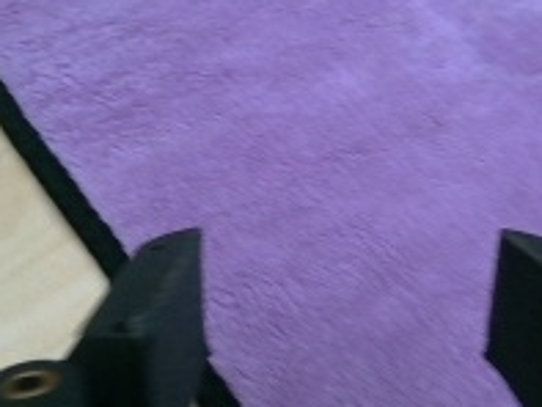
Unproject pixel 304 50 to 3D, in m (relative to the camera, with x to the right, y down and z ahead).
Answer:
(0.014, -0.065, 0.260)

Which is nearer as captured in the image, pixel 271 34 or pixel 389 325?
pixel 389 325

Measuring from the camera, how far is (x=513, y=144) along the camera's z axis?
0.782ft

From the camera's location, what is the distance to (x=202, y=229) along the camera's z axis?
7.76 inches

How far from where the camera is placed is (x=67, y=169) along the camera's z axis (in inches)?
8.14

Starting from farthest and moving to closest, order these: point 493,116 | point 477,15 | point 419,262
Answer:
1. point 477,15
2. point 493,116
3. point 419,262

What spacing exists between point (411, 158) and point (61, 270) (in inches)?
5.14

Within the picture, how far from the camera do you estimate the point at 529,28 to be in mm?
291

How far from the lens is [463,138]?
237mm

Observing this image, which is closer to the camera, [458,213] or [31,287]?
[31,287]

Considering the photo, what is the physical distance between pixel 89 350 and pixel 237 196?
13.9 cm

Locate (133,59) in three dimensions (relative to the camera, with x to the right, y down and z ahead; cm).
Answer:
(-5.5, -5.8, 24.5)

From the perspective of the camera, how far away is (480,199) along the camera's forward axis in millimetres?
218

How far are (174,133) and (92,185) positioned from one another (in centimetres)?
3.7

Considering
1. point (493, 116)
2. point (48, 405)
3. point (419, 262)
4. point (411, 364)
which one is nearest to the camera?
point (48, 405)

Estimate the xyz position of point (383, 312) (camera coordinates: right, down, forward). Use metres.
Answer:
(0.035, 0.034, 0.184)

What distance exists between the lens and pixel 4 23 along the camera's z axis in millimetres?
251

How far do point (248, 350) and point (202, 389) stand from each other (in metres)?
0.017

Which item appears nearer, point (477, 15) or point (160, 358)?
point (160, 358)

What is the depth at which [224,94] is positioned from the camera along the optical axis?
0.781 ft

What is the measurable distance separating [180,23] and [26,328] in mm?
150

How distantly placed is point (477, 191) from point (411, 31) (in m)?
0.096

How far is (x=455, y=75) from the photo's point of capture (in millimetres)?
261
